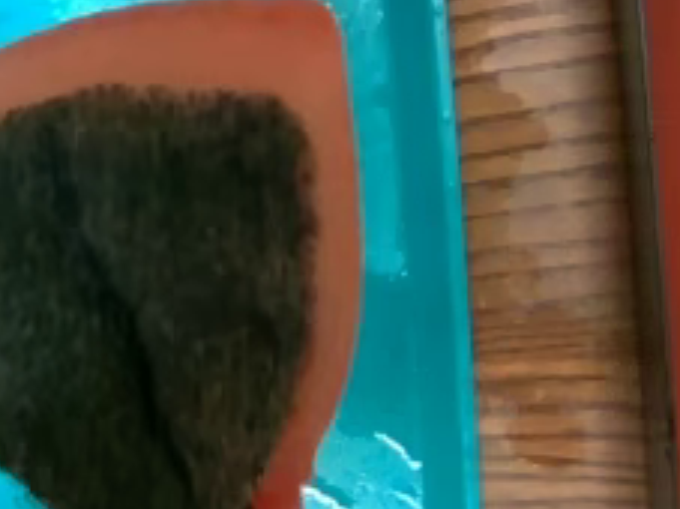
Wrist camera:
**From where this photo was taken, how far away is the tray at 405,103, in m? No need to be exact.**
It's 0.27m away.

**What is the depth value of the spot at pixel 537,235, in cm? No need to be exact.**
Its depth is about 29cm.

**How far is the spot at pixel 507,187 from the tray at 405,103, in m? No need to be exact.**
Roughly 0.04m.

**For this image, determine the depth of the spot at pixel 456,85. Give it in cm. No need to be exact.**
Roughly 27cm from the viewpoint.

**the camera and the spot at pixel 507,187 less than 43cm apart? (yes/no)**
yes

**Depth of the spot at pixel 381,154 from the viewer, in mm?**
Somewhere near 275mm.

